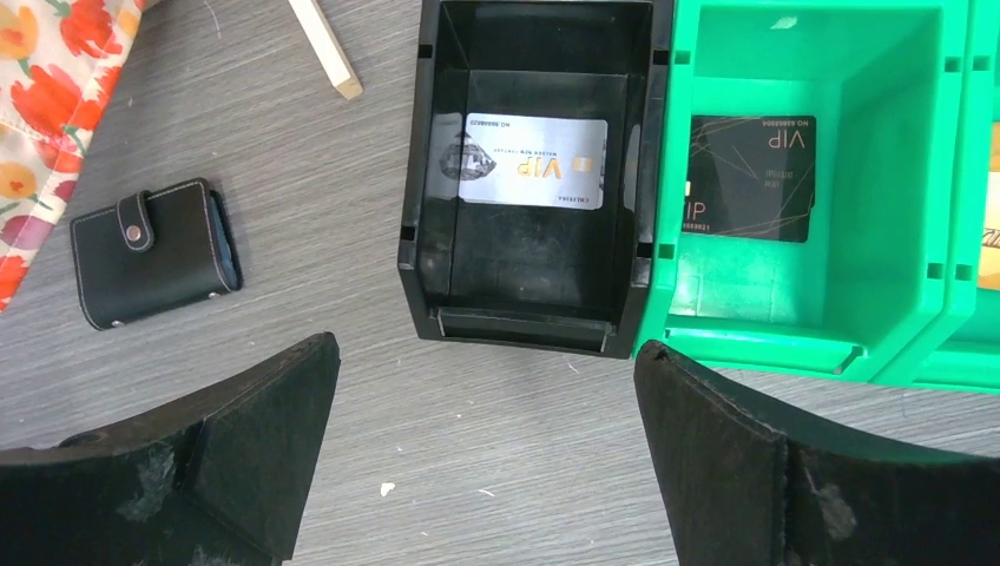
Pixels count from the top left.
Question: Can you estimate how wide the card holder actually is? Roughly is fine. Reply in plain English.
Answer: It's about 8 cm across.

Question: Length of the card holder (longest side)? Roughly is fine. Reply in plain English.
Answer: Approximately 11 cm.

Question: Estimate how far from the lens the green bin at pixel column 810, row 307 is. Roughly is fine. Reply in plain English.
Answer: Its depth is about 29 cm.

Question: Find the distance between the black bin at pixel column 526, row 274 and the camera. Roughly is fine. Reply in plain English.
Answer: Maybe 31 cm.

